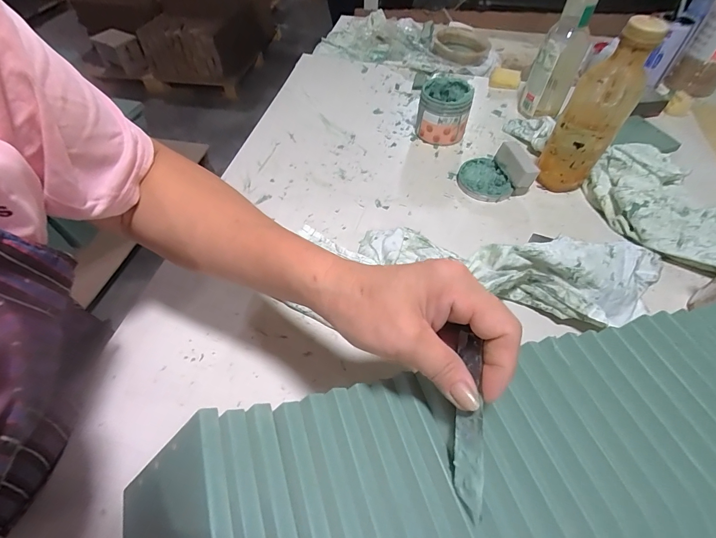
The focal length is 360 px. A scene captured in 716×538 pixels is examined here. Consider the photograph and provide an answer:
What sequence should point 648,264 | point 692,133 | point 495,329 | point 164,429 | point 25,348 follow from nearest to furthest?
point 495,329 < point 25,348 < point 164,429 < point 648,264 < point 692,133

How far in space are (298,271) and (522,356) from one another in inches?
6.59

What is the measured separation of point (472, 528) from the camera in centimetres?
19.6

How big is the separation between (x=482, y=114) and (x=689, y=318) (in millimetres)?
503

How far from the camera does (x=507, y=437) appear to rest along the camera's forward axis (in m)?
0.224

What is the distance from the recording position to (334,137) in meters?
0.621

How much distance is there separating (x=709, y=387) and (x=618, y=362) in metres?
0.058

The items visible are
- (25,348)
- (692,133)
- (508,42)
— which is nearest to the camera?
(25,348)

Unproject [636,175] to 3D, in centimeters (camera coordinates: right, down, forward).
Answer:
(38.8, -13.0, 50.9)

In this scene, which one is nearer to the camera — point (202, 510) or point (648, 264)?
point (202, 510)

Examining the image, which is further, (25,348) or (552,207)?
(552,207)

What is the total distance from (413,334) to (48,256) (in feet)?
0.702

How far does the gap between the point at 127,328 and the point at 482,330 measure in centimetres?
37.4

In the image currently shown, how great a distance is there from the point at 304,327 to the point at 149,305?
179 mm

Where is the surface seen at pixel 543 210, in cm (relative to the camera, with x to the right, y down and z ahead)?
(26.3, -8.3, 51.6)

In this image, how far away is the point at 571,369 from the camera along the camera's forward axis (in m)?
0.250

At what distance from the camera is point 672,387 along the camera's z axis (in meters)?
0.246

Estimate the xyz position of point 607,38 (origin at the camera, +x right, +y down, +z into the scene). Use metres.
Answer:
(0.586, -0.540, 0.855)

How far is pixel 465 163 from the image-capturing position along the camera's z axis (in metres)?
0.559

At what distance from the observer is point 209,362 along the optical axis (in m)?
0.376

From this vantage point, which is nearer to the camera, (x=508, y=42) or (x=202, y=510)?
(x=202, y=510)

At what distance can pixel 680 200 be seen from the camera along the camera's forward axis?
0.474m

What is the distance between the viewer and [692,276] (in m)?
0.444
